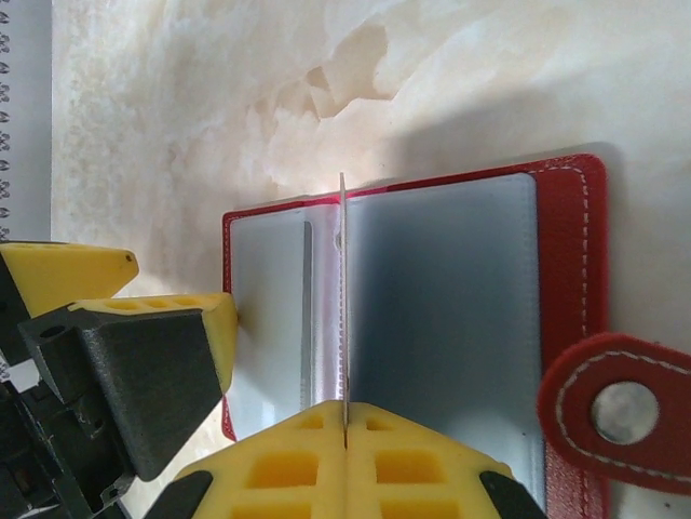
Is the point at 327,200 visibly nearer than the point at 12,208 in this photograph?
Yes

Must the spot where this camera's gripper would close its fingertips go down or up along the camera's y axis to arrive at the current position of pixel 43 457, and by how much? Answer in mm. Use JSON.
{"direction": "down", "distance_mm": 24}

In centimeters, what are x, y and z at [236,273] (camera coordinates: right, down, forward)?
(-5.0, 0.4, 19.5)

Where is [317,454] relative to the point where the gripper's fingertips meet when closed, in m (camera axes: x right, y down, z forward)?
(-0.005, -0.004, -0.024)

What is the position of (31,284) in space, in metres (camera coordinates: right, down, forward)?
(-0.155, 0.010, 0.208)

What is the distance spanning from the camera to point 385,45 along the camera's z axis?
0.13 meters

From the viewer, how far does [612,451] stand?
0.09m

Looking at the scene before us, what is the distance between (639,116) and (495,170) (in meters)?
0.03

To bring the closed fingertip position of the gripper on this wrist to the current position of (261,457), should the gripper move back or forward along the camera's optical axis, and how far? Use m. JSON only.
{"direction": "back", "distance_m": 0.023}

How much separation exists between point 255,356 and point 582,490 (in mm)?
130

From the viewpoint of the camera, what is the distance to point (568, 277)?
9.5 cm

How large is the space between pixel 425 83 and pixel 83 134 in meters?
0.40

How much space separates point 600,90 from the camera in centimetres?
9.1

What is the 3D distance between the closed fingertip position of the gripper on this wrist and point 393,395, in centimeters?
4.0

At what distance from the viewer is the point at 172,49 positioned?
0.25 meters

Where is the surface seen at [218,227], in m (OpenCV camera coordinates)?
(-0.064, -0.018, 0.212)

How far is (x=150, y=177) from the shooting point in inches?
10.97

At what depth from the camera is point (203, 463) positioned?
67 mm

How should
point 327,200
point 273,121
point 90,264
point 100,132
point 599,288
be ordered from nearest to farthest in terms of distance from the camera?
point 599,288, point 327,200, point 273,121, point 90,264, point 100,132

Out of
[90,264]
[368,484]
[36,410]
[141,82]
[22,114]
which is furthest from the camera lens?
[22,114]

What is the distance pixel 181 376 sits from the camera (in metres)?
0.14

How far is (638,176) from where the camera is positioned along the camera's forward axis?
8.6 centimetres

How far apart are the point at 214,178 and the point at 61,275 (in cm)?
9.4

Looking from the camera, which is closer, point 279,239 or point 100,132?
point 279,239

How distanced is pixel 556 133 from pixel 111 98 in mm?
352

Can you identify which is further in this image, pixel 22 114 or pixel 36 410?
pixel 22 114

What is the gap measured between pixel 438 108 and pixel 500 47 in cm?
2.1
